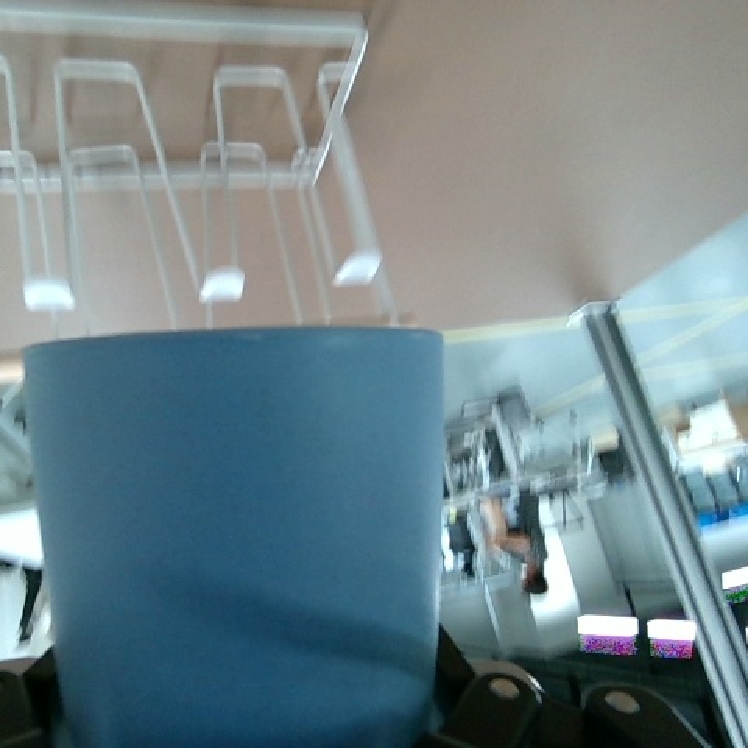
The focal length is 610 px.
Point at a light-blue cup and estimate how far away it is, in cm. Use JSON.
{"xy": [239, 482], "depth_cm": 8.1}
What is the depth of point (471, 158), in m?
0.496
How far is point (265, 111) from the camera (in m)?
0.394
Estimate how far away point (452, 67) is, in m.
0.393
